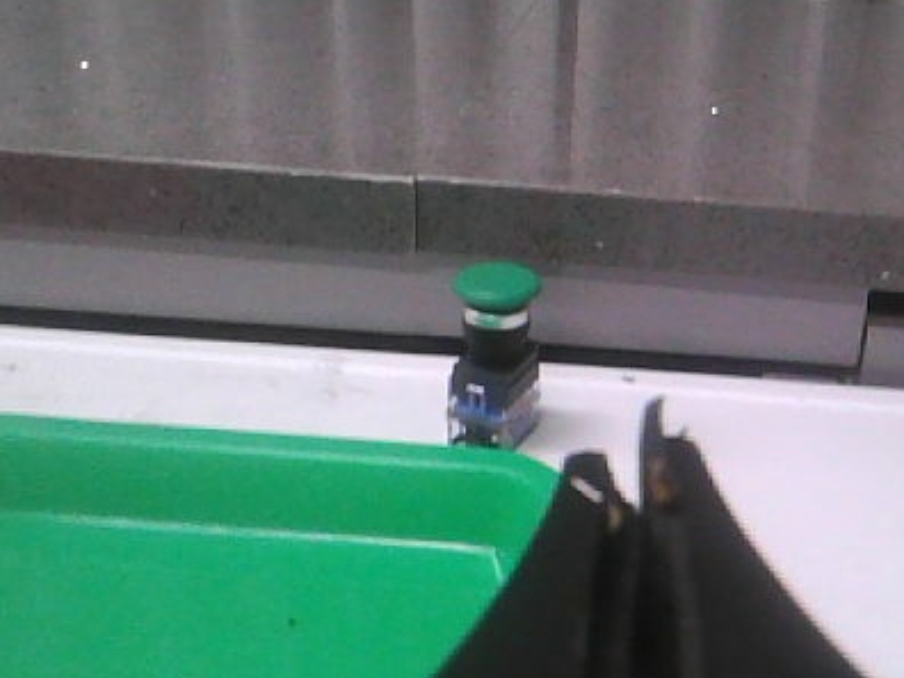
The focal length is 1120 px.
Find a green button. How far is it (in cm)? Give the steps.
Pixel: (491, 286)
Opposite edges: (455, 288), (539, 288)
Size in the image = 539 - 455 = 84 px
Actual size ~ 3.5 cm
Depth = focal length * actual size / size in the image = 1120 * 3.5 / 84 = 46.7 cm
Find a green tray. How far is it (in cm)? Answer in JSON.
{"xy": [142, 612], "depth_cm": 38.2}
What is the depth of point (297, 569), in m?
0.408
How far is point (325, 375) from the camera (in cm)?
54.3
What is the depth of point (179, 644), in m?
0.369
